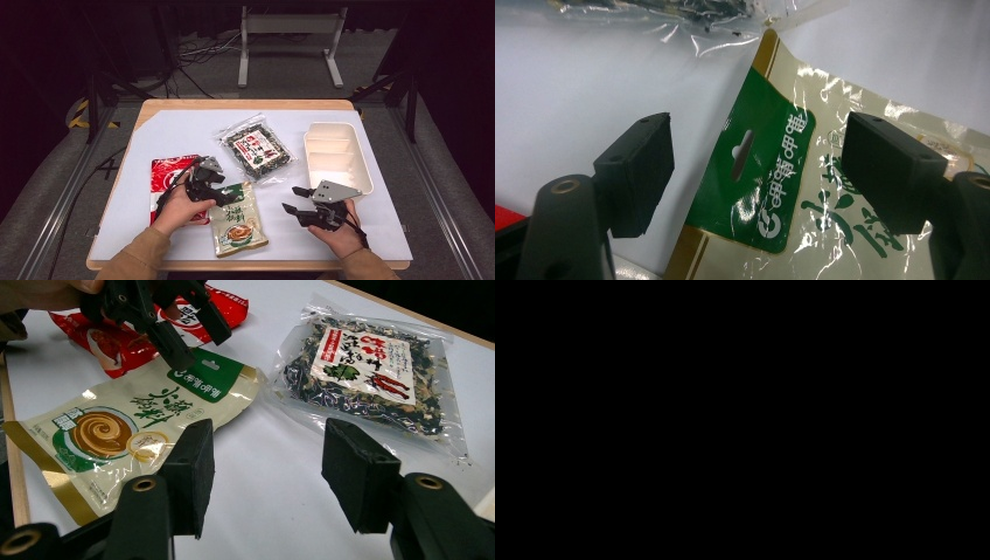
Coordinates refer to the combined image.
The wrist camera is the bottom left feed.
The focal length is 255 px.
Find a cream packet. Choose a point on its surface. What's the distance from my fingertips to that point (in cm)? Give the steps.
Where the fingertips would meet: pixel (267, 435), depth ≈ 11.2 cm
Cream packet: pixel (129, 425), depth ≈ 21.7 cm
Ahead = object depth - fingertip depth = 21.7 - 11.2 = 10.5 cm
Right of the fingertips ≈ -11.0 cm
Down from the fingertips ≈ -0.2 cm
Straight-line distance = √(ahead² + right² + down²) = √(10.5² + (-11.0)² + (-0.2)²) = 15.2 cm
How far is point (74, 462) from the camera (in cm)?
18.8
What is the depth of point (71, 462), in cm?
18.8
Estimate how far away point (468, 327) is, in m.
1.663
